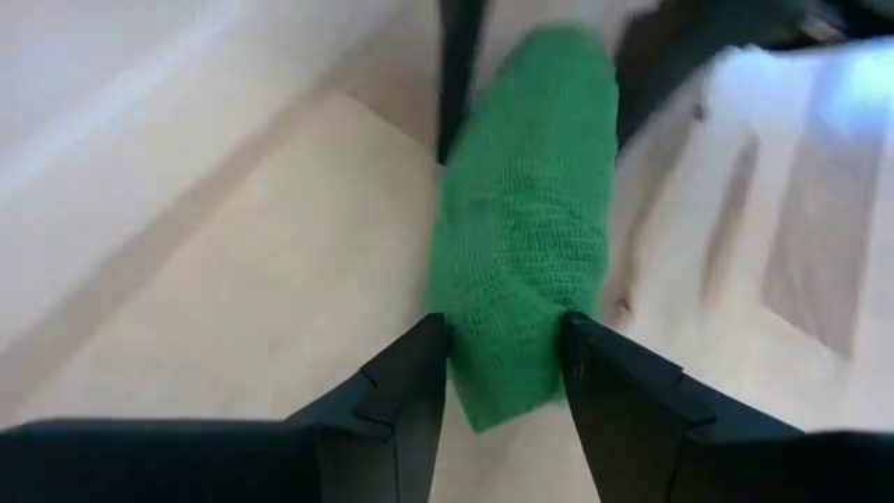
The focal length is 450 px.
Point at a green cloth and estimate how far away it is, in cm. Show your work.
Pixel: (520, 253)
Opposite edges: (438, 217), (605, 239)
Apparent size = √((605 - 438)² + (239 - 217)²) = 168 px
Real size ≈ 4.5 cm
Distance = focal length · real size / apparent size = 450 · 4.5 / 168 = 12.1 cm
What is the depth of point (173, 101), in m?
0.136
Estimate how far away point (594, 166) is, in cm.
12.2
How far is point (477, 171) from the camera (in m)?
0.123
